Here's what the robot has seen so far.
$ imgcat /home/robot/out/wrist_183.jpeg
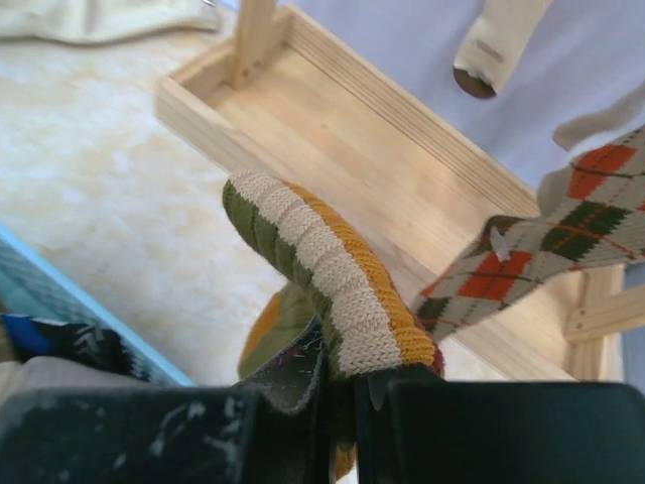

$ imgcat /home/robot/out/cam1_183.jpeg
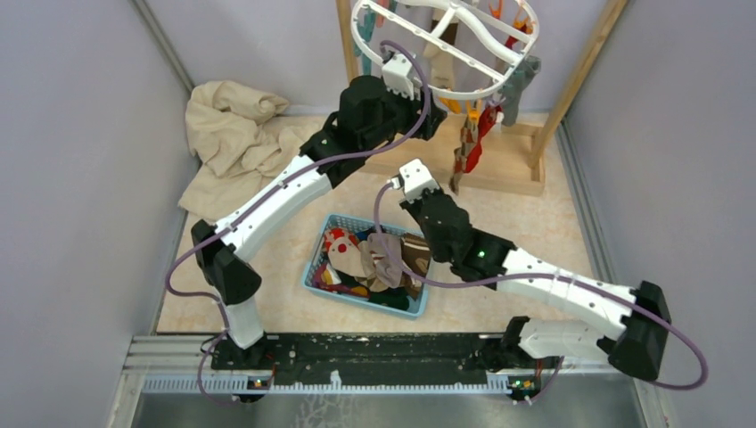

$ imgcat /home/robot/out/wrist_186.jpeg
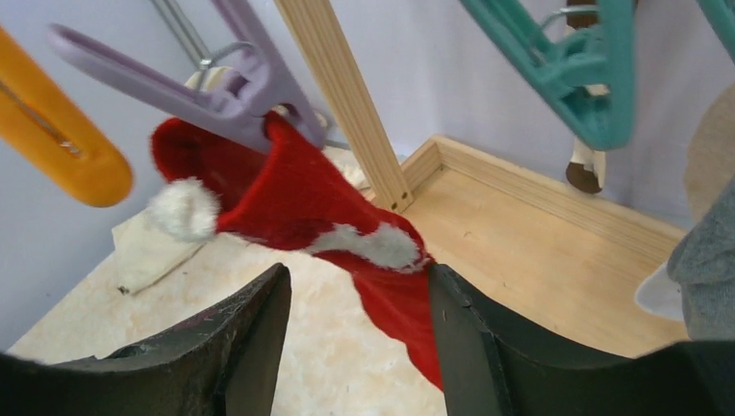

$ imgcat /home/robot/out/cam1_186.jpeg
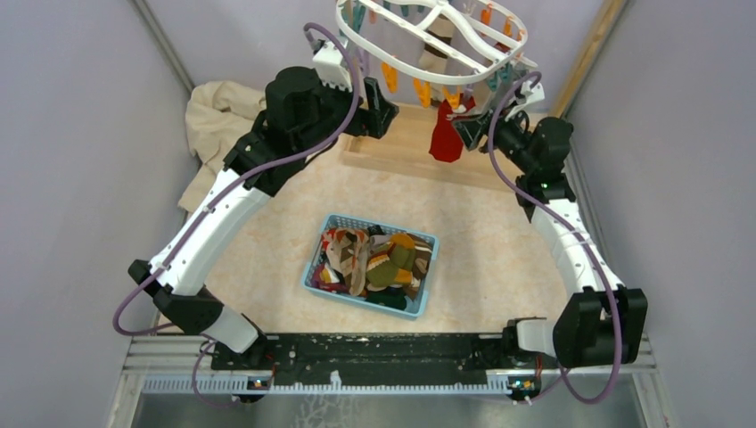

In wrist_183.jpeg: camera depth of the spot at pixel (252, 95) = 54 centimetres
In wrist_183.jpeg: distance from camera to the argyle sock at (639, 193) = 18 centimetres
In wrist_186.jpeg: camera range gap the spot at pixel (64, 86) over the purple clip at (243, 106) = 61 centimetres
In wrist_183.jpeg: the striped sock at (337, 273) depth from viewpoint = 11 centimetres
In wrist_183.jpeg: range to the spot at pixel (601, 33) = 49 centimetres
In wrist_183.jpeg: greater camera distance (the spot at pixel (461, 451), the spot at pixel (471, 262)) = the spot at pixel (471, 262)
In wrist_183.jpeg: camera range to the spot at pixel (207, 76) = 48 centimetres
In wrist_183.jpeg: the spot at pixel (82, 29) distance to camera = 48 centimetres
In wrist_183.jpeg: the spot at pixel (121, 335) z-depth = 29 centimetres
